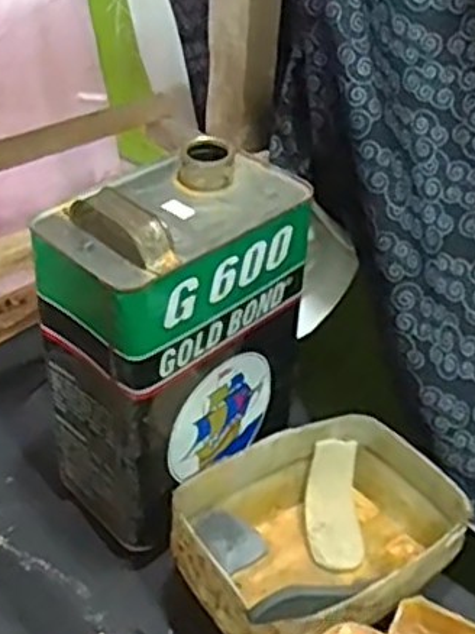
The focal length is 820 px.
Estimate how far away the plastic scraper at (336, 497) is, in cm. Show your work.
Edge pixels: (328, 438), (336, 571)
Real size ≈ 9.6 cm
Apparent size = √((336 - 328)² + (571 - 438)²) = 133 px
Distance = focal length · real size / apparent size = 820 · 9.6 / 133 = 59.2 cm
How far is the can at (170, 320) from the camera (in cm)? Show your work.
Edge pixels: (157, 162), (154, 550)
Real size ≈ 27.5 cm
Apparent size = √((157 - 154)² + (550 - 162)²) = 388 px
Distance = focal length · real size / apparent size = 820 · 27.5 / 388 = 58.1 cm
